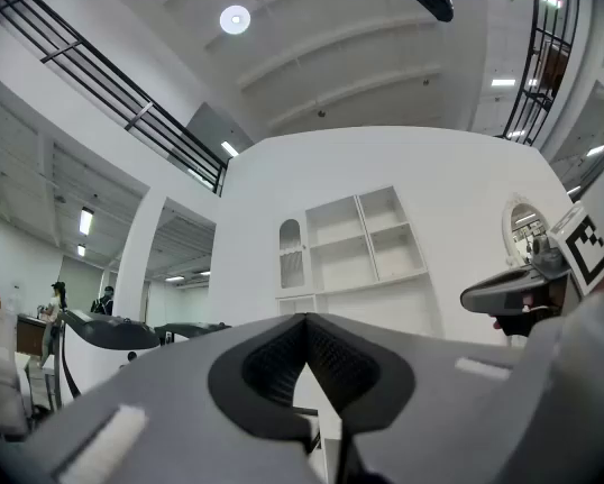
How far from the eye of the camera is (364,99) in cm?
352.3

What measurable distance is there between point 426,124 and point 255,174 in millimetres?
4567

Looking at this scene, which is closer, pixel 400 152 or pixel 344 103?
pixel 400 152

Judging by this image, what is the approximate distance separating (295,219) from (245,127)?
3.588 m

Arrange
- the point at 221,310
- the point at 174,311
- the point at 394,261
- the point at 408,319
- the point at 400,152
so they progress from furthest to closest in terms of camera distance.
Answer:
the point at 174,311 > the point at 221,310 > the point at 400,152 > the point at 394,261 > the point at 408,319

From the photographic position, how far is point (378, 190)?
111.4 centimetres

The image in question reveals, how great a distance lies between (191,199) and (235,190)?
2.059ft

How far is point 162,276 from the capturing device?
4.888m

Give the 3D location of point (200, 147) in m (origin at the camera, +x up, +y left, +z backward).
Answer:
(1.535, 1.688, -2.327)

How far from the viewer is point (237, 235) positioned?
1923 mm

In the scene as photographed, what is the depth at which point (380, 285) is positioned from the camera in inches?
42.28

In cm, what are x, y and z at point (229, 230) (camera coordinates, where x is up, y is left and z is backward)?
(13.5, 90.2, -202.1)

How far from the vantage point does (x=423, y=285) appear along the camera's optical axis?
0.995m

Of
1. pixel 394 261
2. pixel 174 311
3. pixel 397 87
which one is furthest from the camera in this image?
pixel 174 311

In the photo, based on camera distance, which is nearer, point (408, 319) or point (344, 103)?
point (408, 319)

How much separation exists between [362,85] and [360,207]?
4.575 m

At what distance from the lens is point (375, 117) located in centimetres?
354.9

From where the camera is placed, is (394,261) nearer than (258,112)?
Yes

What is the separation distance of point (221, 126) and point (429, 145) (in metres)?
4.036

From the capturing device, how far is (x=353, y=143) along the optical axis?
1649mm

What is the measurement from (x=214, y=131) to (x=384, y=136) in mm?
3722

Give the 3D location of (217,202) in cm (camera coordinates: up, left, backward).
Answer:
(56.6, 124.5, -230.3)

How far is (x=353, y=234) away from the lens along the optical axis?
1338mm
